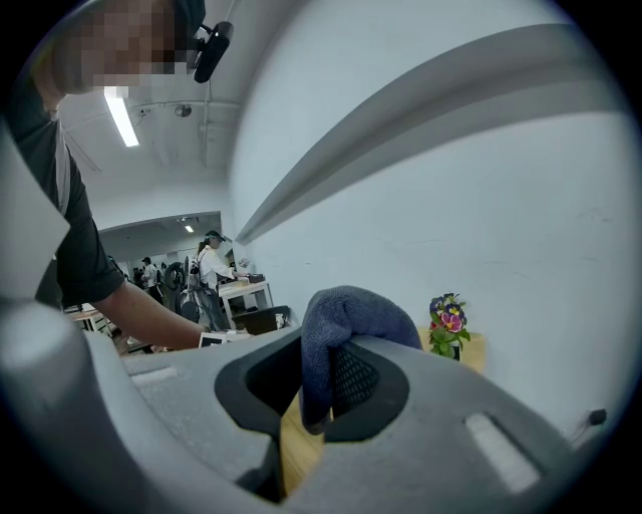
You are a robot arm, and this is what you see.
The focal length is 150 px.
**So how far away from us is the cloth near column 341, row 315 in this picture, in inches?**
3.4 inches.

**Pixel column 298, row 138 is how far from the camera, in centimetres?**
58.2 centimetres.

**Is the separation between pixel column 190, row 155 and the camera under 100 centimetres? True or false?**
False.

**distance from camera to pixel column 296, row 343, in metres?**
0.084 metres.

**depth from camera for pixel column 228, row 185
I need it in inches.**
94.9 inches.

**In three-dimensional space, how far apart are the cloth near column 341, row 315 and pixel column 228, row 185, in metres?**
3.146 metres.

